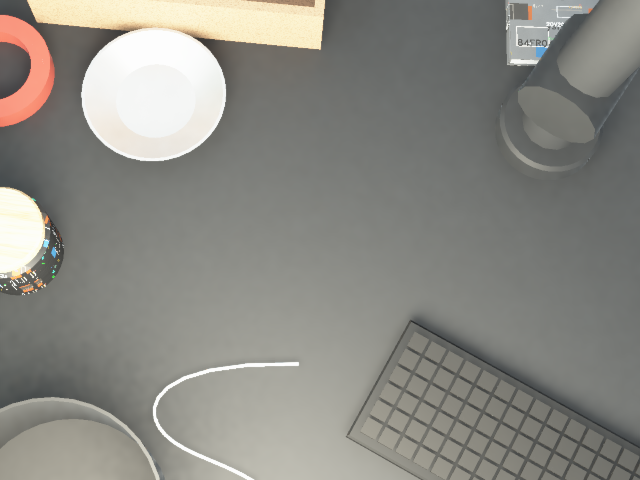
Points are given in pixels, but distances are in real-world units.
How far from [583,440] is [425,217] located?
0.268 metres

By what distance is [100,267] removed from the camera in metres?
1.129

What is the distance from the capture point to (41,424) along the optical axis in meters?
1.082

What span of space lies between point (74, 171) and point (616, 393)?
0.585 meters

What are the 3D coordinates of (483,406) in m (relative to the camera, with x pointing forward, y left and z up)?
(1.090, -0.157, -0.160)

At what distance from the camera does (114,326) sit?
1.114 meters

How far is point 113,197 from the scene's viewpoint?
1149 mm

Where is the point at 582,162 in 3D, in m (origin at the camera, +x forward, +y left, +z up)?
(1.145, -0.265, 0.078)

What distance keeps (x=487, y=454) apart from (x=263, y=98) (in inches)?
16.79

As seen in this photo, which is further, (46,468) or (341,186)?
(341,186)

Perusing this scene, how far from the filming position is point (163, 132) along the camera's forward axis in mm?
1165

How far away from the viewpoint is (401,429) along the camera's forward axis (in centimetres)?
108.1

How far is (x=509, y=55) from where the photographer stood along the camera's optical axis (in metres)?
1.193

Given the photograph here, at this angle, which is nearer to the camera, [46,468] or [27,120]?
[46,468]

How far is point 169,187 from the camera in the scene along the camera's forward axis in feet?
3.786

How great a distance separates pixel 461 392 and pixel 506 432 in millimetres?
57
